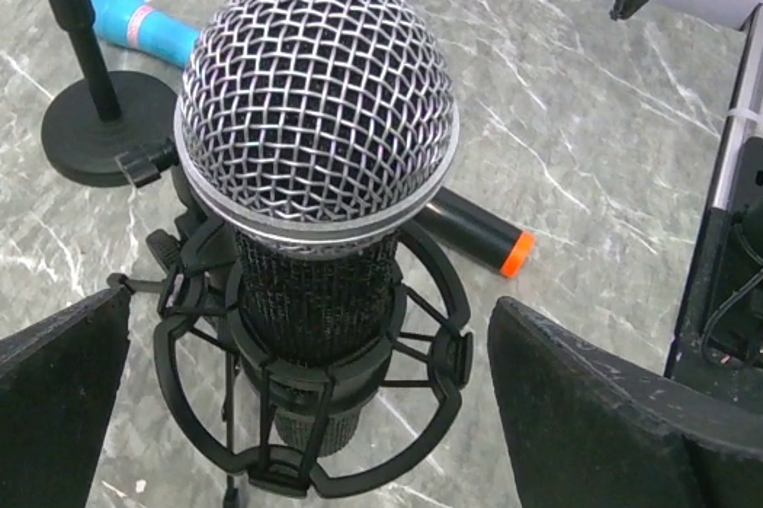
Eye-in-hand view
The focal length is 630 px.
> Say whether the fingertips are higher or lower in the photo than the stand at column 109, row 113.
lower
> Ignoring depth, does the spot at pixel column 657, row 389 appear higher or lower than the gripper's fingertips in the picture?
lower
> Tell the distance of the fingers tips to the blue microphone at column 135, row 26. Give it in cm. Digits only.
43.6
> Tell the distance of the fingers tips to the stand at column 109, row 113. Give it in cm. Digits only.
37.7
